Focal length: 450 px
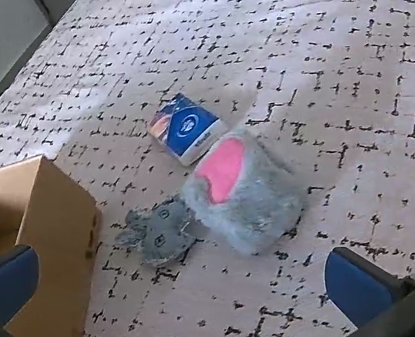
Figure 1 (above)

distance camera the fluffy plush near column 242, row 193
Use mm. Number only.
296

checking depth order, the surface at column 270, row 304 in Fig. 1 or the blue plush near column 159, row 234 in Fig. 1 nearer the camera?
surface at column 270, row 304 in Fig. 1

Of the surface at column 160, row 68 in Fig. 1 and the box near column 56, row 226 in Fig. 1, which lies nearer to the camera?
box near column 56, row 226 in Fig. 1

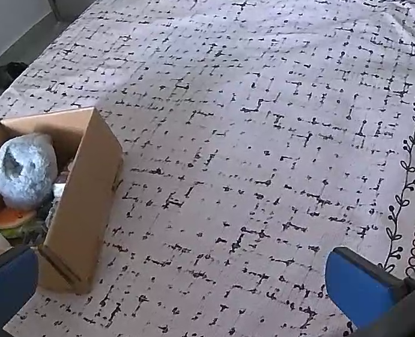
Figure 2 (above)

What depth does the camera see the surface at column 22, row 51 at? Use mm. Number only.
1805

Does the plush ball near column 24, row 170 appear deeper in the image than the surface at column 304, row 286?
Yes

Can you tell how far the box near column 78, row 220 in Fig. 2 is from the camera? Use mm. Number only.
443

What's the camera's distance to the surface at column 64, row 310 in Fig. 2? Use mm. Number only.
449

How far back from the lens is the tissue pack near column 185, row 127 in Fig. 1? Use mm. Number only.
420

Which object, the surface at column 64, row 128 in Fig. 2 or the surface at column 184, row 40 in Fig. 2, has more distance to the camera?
surface at column 184, row 40 in Fig. 2

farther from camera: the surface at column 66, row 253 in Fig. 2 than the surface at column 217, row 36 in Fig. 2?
No

